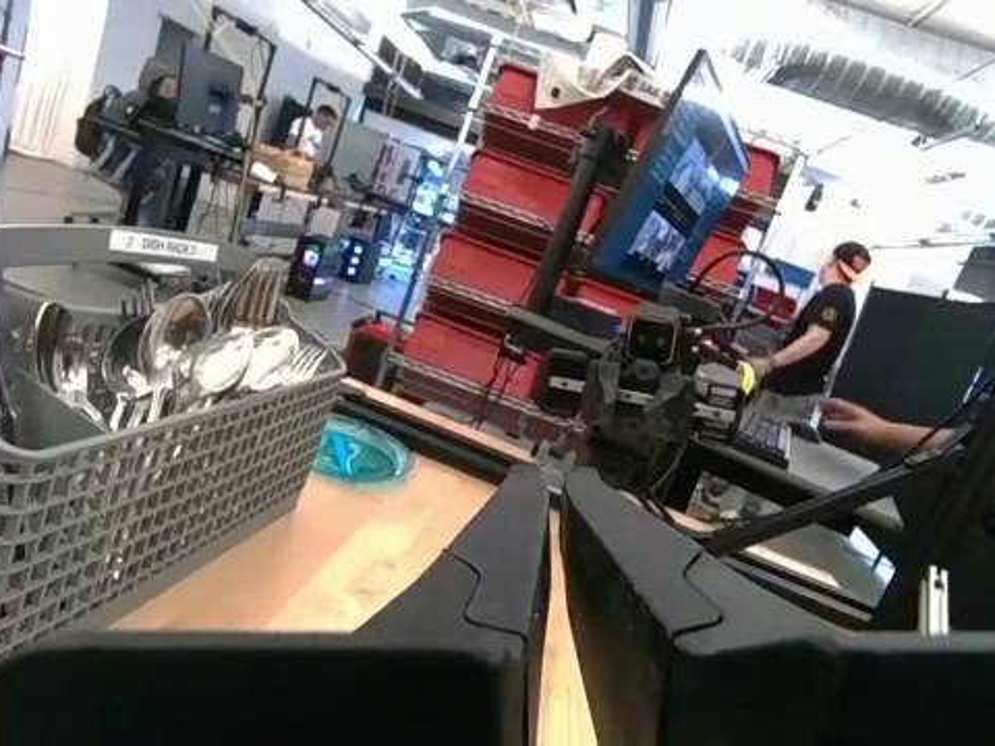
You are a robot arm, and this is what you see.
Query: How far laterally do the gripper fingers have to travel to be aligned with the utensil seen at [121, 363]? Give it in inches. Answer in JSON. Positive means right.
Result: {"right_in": -9.1}
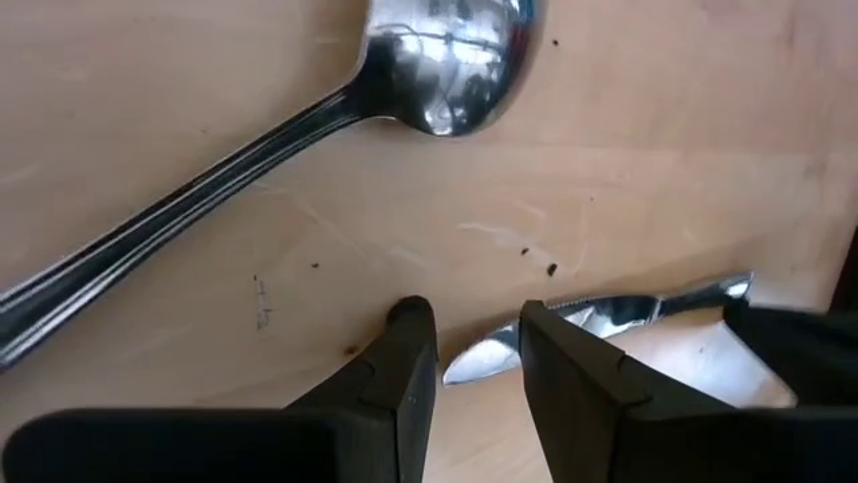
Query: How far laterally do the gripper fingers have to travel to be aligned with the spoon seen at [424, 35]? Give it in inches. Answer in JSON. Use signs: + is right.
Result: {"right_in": -0.5}
